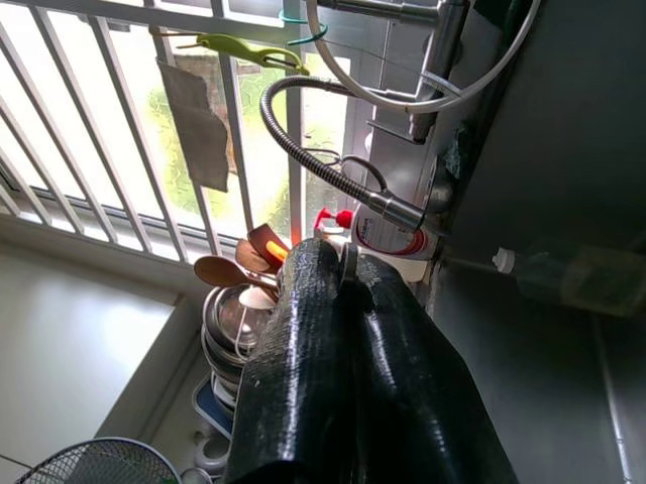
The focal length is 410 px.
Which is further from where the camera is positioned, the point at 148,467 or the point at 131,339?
the point at 131,339

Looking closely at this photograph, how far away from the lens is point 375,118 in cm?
53.2

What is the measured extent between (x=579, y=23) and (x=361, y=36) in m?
0.260

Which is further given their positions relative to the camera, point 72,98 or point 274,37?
point 72,98

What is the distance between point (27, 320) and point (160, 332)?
12.81 inches

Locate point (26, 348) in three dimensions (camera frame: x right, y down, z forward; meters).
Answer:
(-0.697, 0.262, 0.939)

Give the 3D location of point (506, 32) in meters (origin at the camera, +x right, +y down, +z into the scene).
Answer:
(0.170, -0.190, 0.372)

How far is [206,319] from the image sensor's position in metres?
0.819

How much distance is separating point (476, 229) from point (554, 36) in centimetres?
24.6

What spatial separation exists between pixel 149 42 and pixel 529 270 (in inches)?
26.13

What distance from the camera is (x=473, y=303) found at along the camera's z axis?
21.49 inches

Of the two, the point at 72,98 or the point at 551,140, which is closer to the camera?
the point at 551,140

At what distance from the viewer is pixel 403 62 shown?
0.479 m

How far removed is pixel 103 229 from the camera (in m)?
0.971

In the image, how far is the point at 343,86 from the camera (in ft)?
1.584

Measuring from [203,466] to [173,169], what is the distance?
2.357 ft

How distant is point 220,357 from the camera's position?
0.830m

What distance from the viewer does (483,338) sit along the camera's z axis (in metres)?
0.511

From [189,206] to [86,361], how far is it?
43.7 centimetres

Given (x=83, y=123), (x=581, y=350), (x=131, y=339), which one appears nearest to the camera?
(x=581, y=350)

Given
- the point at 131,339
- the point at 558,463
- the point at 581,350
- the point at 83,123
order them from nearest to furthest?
the point at 558,463
the point at 581,350
the point at 83,123
the point at 131,339

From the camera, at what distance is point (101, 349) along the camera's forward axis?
3.119 feet

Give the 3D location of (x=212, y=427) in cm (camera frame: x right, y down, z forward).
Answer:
(-29.6, 50.6, 106.8)
